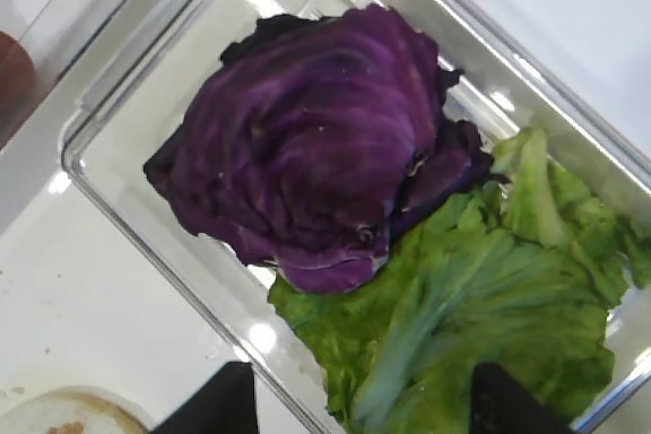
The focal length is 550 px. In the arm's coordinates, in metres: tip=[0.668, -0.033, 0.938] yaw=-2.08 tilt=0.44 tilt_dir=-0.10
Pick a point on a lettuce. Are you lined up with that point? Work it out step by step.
Lettuce: at (475, 315)
Where the gripper would land: (400, 352)
Offset right in the image: about 0.026 m
Offset up in the image: about 0.012 m
Image right, in the arm's axes = (cos(yaw), sin(yaw)) = (cos(-2.08), sin(-2.08)) = (-0.487, -0.873)
Image up, in the arm's axes = (-sin(yaw), cos(yaw)) = (0.873, -0.487)
Move = offset right * image right + offset up * image up = 0.026 * (-0.487, -0.873) + 0.012 * (0.873, -0.487) = (-0.002, -0.029) m
Goal = tip + move = (0.668, -0.033) + (-0.002, -0.029) = (0.666, -0.062) m
Distance to move = sqrt((-0.002)^2 + (-0.029)^2) = 0.029 m
Lined up (within 0.02 m)? 0.029 >= 0.02, so no
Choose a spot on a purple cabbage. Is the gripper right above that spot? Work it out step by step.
Purple cabbage: at (318, 146)
Where the gripper would land: (400, 352)
Offset right in the image: about -0.029 m
Offset up in the image: about 0.072 m
Image right, in the arm's axes = (cos(yaw), sin(yaw)) = (cos(-2.08), sin(-2.08)) = (-0.487, -0.873)
Image up, in the arm's axes = (-sin(yaw), cos(yaw)) = (0.873, -0.487)
Move = offset right * image right + offset up * image up = -0.029 * (-0.487, -0.873) + 0.072 * (0.873, -0.487) = (0.077, -0.010) m
Goal = tip + move = (0.668, -0.033) + (0.077, -0.010) = (0.745, -0.043) m
Distance to move = sqrt(0.077^2 + (-0.010)^2) = 0.078 m
Lined up (within 0.02 m)? 0.078 >= 0.02, so no
